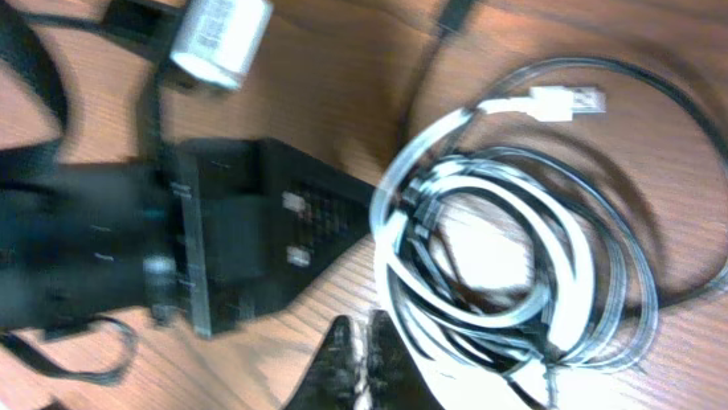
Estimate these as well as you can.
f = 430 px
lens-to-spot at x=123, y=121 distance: 32.2 cm.
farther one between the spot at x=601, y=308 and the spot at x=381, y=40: The spot at x=381, y=40.
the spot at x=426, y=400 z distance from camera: 6.1 cm.
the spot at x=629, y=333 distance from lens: 18.8 cm.
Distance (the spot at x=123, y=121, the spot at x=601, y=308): 33.6 cm.
